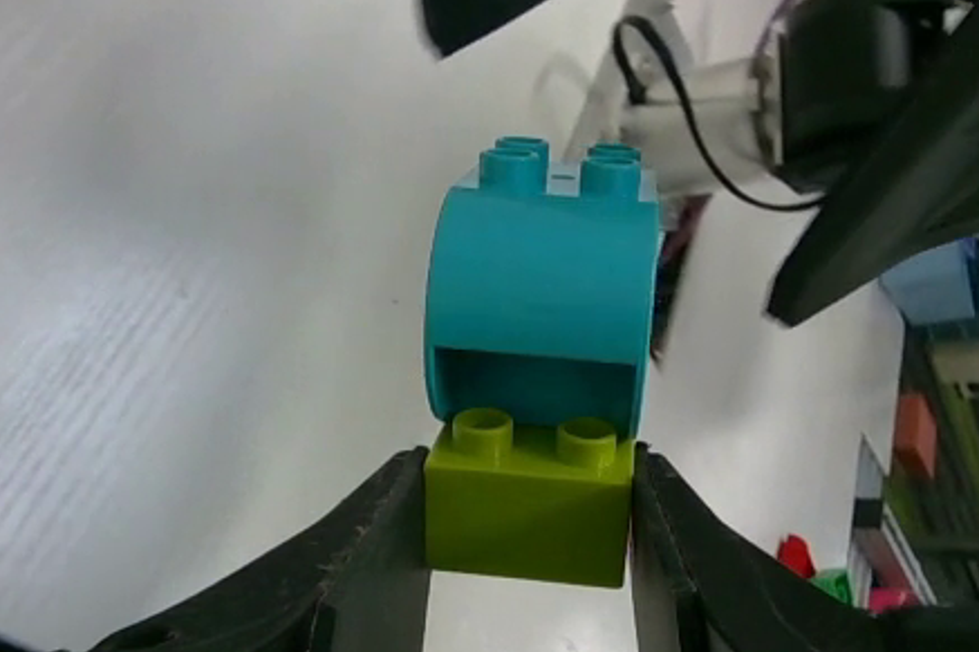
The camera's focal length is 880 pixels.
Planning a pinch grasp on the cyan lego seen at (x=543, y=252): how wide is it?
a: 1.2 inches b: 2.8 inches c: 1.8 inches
a
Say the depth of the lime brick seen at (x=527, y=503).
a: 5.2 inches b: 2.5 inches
a
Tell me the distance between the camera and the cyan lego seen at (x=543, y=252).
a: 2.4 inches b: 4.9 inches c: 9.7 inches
b
